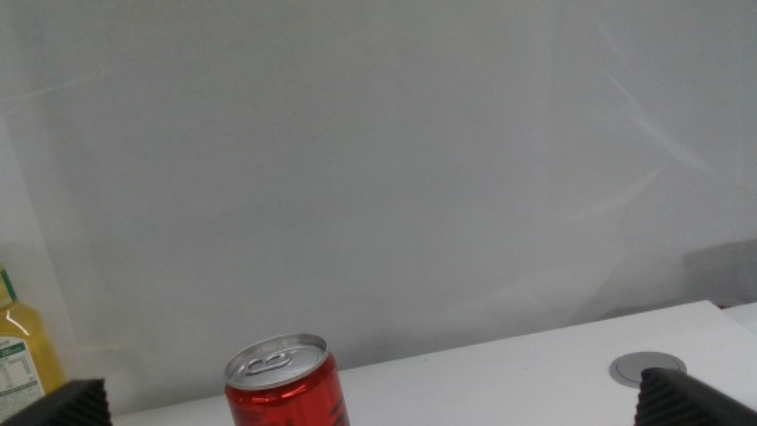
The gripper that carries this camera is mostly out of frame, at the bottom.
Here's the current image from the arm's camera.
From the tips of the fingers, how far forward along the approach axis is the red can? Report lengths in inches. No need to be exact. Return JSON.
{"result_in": 6}
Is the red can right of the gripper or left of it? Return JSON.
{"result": "left"}
